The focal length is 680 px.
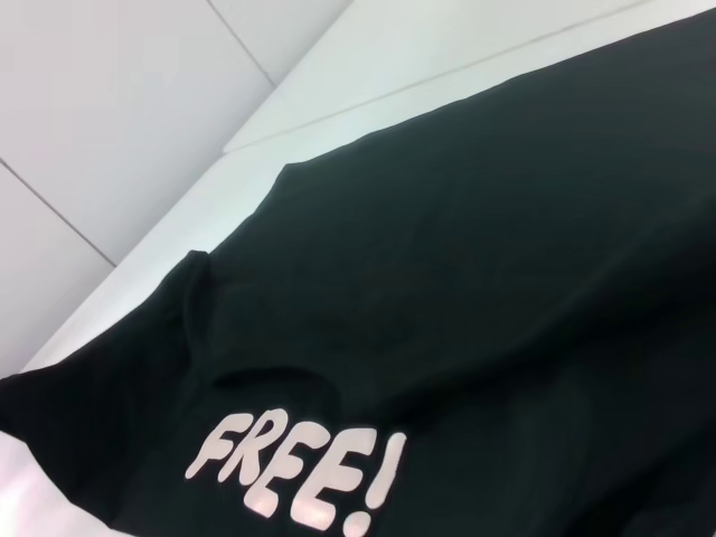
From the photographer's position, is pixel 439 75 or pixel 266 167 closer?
pixel 439 75

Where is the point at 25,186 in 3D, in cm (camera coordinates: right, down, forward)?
(-44.9, -11.3, 90.7)

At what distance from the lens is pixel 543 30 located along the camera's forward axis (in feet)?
1.961

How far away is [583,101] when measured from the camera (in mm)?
436

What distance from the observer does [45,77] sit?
2.993 ft

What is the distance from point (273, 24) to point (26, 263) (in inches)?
21.36

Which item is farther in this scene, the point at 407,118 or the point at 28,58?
the point at 28,58

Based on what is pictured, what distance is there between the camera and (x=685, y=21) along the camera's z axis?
1.437 ft

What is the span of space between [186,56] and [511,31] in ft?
1.887

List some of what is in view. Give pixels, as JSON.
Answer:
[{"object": "black shirt", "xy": [470, 291]}]

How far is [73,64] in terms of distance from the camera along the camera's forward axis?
0.933 meters

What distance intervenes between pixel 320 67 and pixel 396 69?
0.266m

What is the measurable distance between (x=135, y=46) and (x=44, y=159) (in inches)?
8.33

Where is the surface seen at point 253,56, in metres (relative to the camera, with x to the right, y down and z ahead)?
(-0.180, -0.349, 1.105)

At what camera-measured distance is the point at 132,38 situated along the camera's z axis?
0.982 meters

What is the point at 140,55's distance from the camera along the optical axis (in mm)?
990

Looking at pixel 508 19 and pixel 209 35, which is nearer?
pixel 508 19

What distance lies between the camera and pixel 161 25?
1007 mm
